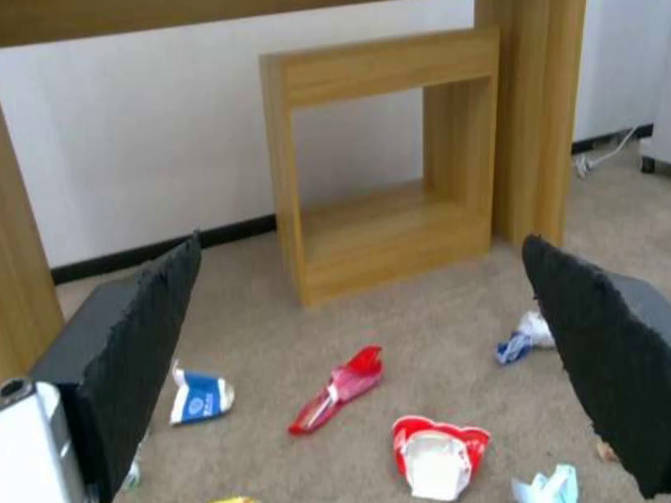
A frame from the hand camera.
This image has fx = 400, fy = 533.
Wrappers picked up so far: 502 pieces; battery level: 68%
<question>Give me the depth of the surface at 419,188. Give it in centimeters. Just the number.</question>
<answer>140.8</answer>
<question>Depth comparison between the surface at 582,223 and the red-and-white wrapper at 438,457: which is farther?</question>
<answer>surface at 582,223</answer>
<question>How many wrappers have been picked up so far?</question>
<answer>502 pieces</answer>
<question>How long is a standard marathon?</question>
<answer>A standard marathon is about 42.2 kilometres long.</answer>
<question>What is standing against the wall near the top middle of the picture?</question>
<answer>An open wooden box-shaped frame</answer>
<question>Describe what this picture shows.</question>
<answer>Two dark gripper fingers reach over a carpeted floor scattered with crumpled wrappers, with wooden furniture standing by a white wall.</answer>
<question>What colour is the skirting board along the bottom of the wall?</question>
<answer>The skirting board is black.</answer>
